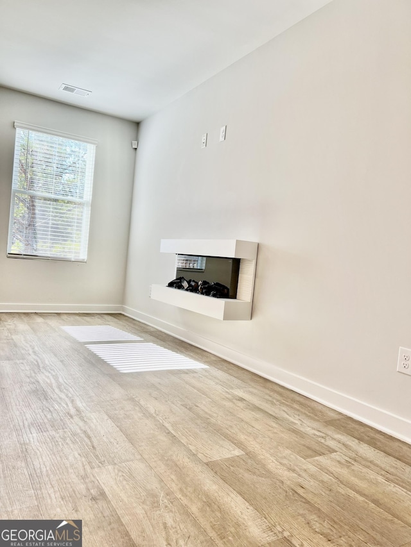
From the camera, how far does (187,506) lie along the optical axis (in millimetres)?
1344

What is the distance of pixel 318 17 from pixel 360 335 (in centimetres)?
212

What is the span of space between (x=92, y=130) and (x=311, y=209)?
142 inches

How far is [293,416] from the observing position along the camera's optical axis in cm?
228

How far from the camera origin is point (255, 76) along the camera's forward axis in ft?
11.1

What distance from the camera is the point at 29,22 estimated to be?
3.33 metres

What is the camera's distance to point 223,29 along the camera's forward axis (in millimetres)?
3143

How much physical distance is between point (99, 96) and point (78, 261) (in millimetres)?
1985

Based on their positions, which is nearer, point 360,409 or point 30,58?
point 360,409

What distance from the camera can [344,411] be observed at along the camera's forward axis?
2404 millimetres

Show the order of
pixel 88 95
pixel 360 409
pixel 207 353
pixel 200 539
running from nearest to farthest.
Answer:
pixel 200 539, pixel 360 409, pixel 207 353, pixel 88 95

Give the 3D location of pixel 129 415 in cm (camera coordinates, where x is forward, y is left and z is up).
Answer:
(207, 38, -71)

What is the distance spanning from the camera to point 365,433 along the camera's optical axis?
2129 mm

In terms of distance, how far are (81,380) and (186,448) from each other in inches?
41.2

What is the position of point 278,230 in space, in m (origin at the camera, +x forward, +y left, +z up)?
(3.03, -0.53, 0.31)

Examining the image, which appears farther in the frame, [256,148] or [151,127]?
[151,127]

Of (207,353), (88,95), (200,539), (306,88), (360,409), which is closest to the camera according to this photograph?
(200,539)

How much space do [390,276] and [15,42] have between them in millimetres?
3647

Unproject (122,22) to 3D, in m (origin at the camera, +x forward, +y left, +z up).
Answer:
(3.18, 0.63, 1.92)

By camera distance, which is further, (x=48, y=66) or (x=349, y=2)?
(x=48, y=66)

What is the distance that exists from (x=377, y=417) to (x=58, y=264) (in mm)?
4105

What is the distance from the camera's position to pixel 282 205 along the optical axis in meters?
3.01

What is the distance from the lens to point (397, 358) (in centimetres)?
215
